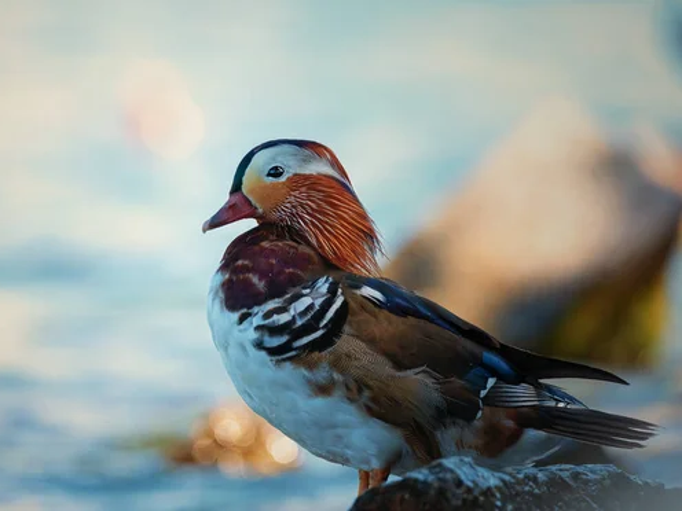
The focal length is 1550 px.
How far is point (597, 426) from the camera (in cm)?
120.5
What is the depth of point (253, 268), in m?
1.259
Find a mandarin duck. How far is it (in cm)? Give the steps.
Location: (367, 337)
Opposite edges: (206, 221), (627, 448)
Apparent span = √((627 − 206)² + (448 − 221)²) = 478 px
True span ≈ 38.0 cm
Depth = focal length × true span / apparent span = 1550 × 38.0 / 478 = 123.2 cm
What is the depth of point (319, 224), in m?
1.321
